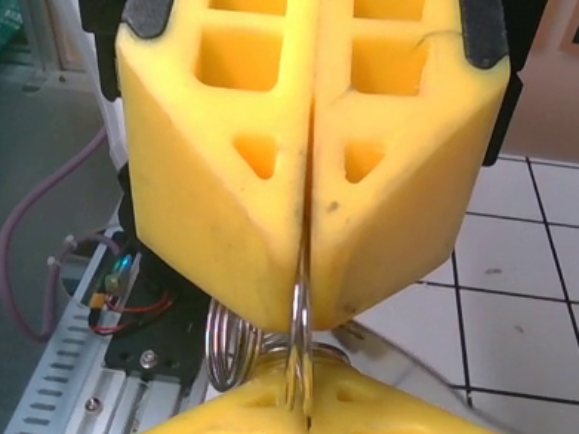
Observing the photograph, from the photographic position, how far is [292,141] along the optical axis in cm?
6.6

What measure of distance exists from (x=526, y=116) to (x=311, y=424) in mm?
719

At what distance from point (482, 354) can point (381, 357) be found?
84 millimetres

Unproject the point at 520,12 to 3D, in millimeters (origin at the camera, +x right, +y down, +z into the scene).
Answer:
(50, -44, 123)

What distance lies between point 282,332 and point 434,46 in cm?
4.1

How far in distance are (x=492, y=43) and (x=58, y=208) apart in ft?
1.804

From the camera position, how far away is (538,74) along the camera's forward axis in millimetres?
672

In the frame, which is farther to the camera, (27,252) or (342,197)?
(27,252)

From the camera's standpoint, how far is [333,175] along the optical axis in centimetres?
6.4

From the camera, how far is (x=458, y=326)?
0.498 metres

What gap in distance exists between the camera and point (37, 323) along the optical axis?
18.70 inches

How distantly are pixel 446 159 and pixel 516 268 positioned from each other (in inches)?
20.43

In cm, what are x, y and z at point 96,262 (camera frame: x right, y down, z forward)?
(-17.0, 4.0, 52.2)

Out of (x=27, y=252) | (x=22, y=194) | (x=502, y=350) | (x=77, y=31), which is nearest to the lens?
(x=77, y=31)

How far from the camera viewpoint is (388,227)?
0.067 meters

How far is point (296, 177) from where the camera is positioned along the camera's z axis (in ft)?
0.210

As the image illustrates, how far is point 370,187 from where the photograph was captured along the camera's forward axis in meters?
0.064

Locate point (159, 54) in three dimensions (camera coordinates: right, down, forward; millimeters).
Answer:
(-16, -20, 71)

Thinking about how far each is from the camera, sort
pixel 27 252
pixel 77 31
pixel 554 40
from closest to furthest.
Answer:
1. pixel 77 31
2. pixel 27 252
3. pixel 554 40

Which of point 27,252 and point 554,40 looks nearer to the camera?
point 27,252

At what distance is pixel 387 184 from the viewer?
64 millimetres

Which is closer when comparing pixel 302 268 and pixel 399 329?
pixel 302 268
